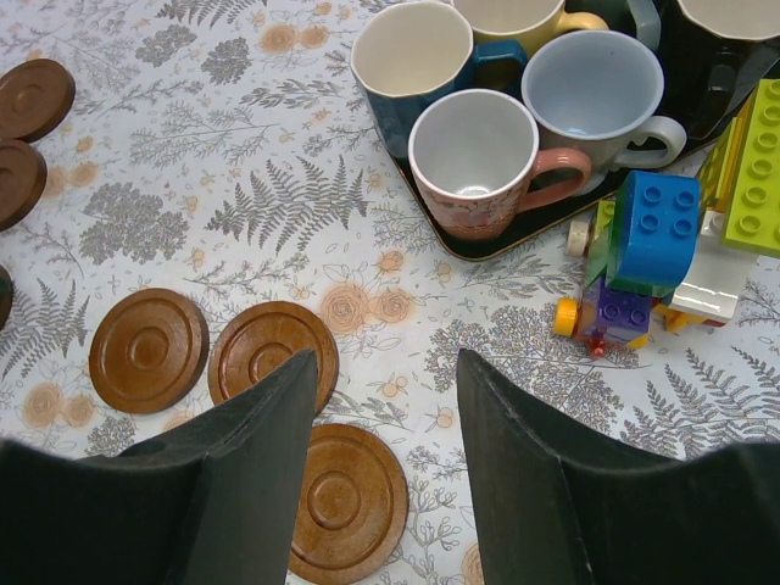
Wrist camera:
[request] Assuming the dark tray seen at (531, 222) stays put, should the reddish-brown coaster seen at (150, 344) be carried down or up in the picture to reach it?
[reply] up
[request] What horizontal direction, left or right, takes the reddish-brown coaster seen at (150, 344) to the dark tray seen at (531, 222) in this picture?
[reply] right
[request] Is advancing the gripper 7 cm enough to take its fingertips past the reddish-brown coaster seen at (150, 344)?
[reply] nope
